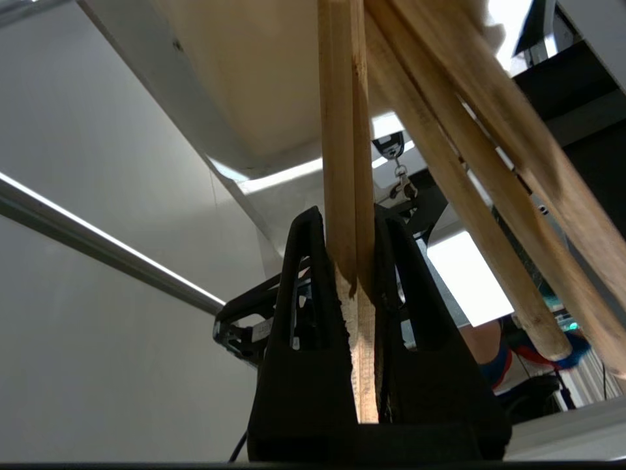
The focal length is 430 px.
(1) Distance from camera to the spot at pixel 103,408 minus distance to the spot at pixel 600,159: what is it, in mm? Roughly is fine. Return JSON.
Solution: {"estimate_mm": 68}
